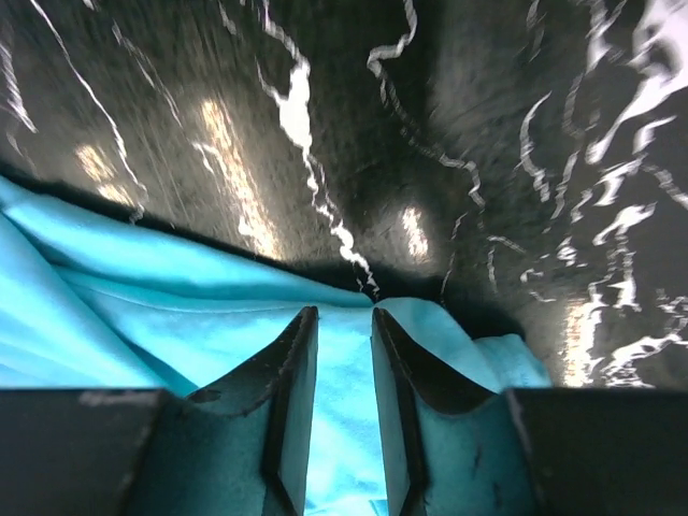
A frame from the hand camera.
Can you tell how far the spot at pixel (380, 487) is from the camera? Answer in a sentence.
The spot at pixel (380, 487) sits about 19.7cm away.
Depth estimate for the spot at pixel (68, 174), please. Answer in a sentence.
The depth is 16.4cm.
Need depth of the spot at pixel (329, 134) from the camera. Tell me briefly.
15.3cm from the camera.
